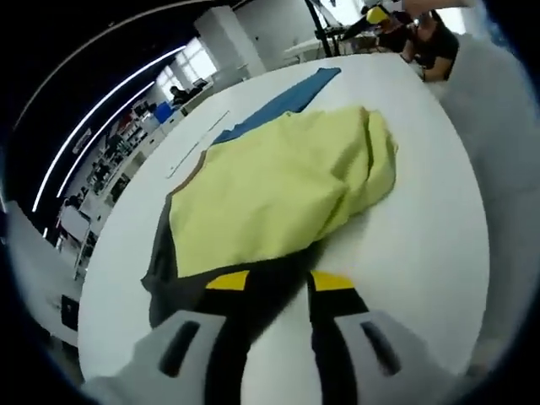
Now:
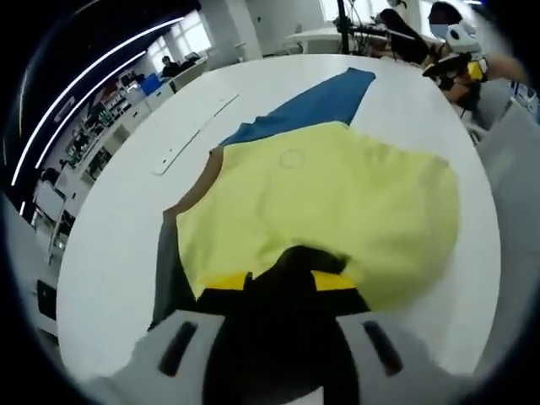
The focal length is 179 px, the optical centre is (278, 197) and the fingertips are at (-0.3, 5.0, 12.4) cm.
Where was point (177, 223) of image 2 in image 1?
[172, 201]
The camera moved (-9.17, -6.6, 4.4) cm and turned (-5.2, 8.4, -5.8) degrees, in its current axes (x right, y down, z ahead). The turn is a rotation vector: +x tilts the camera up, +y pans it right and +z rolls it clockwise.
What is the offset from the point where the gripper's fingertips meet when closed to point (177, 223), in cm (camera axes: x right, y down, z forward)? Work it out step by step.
Same point in image 1: (172, 201)
Lens distortion: too large to triangulate
Depth by eye ≈ 18.6 cm
Right of the camera ≈ -12.0 cm
Down from the camera ≈ 3.0 cm
Offset = (right, down, depth) − fingertips = (-12.0, 3.0, 18.6) − (-0.3, 5.0, 12.4) = (-11.7, -2.0, 6.2) cm
Between the fingers? no
